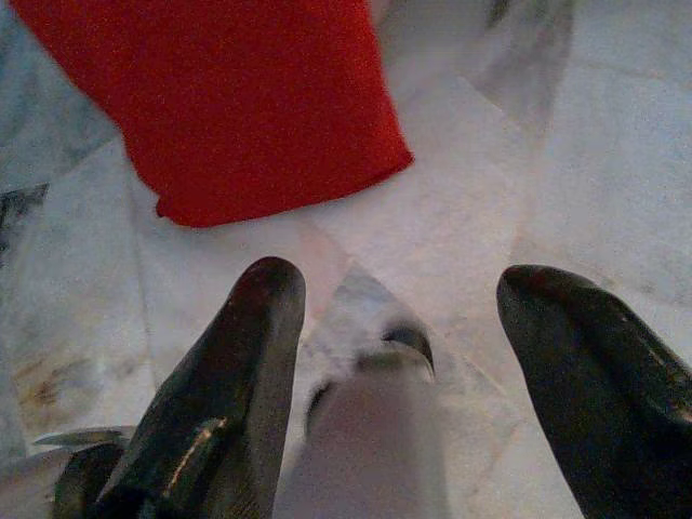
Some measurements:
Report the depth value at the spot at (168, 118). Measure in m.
Around 0.501 m.
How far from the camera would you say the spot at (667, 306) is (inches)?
Maybe 23.0 in.
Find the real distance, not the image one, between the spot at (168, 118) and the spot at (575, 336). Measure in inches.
Roughly 20.5 in.
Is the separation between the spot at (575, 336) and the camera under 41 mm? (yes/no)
no
